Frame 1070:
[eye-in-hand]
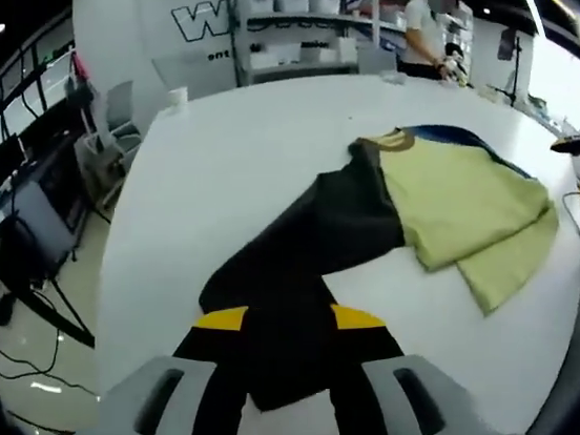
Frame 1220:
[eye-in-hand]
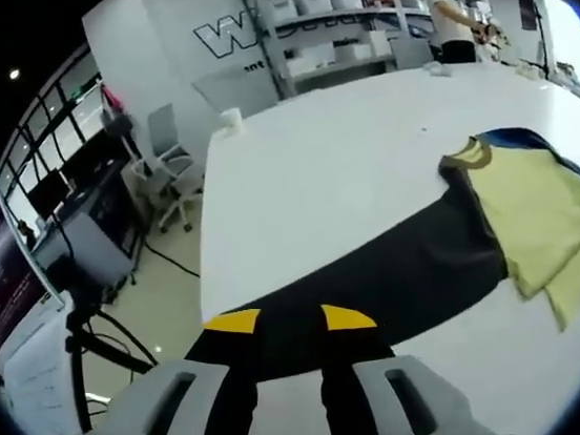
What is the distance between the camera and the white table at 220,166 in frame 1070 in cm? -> Close to 33 cm.
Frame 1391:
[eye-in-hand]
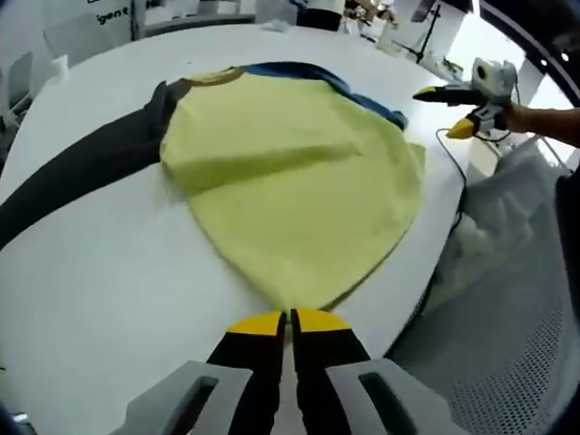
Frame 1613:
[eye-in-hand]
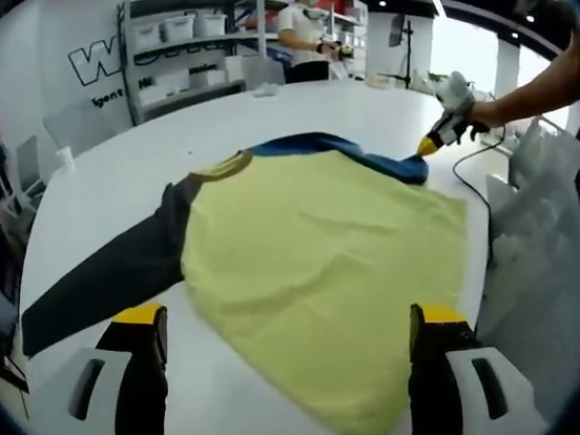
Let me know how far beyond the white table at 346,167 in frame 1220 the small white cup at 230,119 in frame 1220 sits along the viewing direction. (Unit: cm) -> Looks like 30 cm.
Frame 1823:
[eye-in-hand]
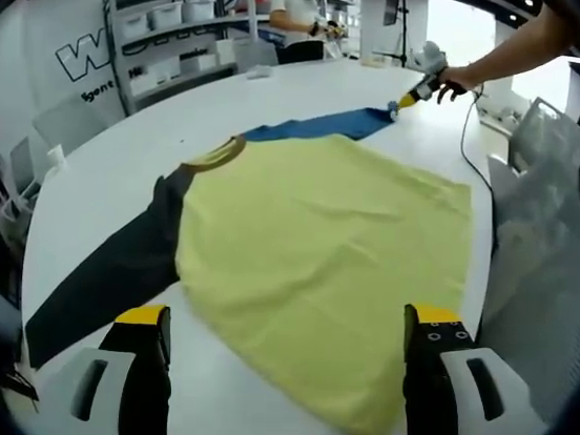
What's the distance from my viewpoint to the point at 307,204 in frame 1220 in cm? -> Maybe 33 cm.
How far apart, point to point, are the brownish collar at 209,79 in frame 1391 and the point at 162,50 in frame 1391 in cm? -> That's roughly 37 cm.
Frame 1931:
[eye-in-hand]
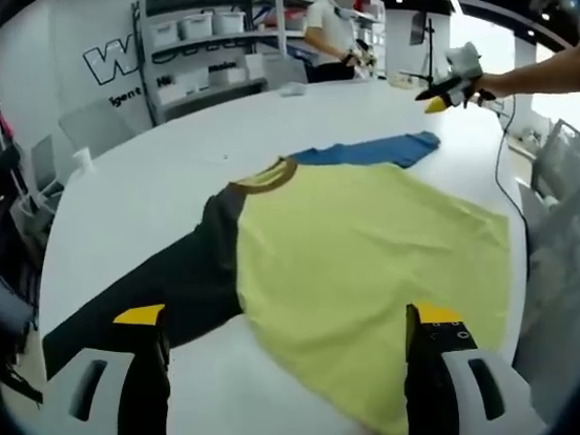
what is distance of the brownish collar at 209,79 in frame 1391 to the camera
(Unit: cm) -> The camera is 33 cm from the brownish collar at 209,79 in frame 1391.
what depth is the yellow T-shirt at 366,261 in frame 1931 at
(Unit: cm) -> 23 cm from the camera.
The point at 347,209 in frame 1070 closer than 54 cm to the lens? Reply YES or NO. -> YES
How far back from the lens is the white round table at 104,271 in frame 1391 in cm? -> 13 cm, roughly.
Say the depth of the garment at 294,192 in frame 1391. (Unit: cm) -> Somewhere near 21 cm.
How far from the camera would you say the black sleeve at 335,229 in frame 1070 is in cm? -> Around 22 cm.
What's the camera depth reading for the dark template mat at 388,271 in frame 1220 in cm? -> The dark template mat at 388,271 in frame 1220 sits about 21 cm away.
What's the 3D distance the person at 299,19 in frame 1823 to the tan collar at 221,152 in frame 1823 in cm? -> It's about 133 cm.
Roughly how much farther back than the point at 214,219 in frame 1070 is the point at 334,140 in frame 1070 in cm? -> Roughly 12 cm.
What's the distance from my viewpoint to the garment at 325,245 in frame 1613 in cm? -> I'd estimate 25 cm.
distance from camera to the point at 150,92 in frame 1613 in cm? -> Estimated at 149 cm.
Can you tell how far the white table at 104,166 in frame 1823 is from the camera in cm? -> Depth: 40 cm.
